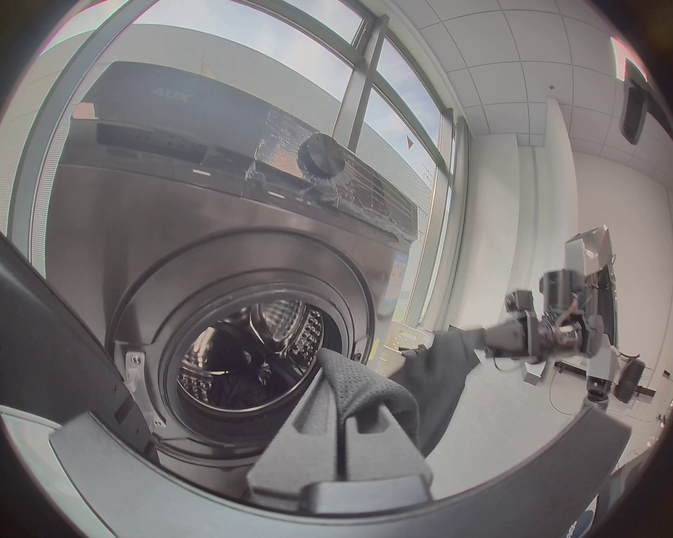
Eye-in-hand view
depth reading for the point at [464, 134] - 69.4 inches
depth at the point at [375, 198] - 11.5 inches
the point at [291, 370] depth (from camera) - 20.4 inches
closer to camera (the point at [386, 277] vs the point at [467, 295]) - The point at [386, 277]
the point at [409, 299] depth estimate - 75.2 inches
